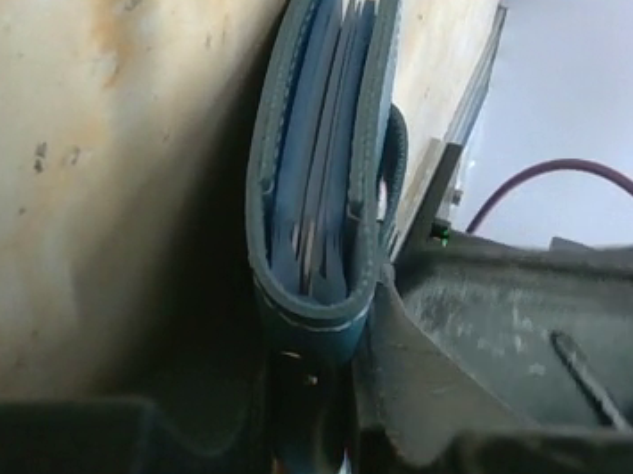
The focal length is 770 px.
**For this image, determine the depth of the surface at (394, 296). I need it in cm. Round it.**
Estimated at 12 centimetres.

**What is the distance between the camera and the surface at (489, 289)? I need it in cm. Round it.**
About 15 centimetres from the camera.

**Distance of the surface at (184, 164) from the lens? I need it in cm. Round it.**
About 11 centimetres.

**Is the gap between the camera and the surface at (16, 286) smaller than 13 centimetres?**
yes

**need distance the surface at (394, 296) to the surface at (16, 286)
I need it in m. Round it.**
Somewhere around 0.06 metres.

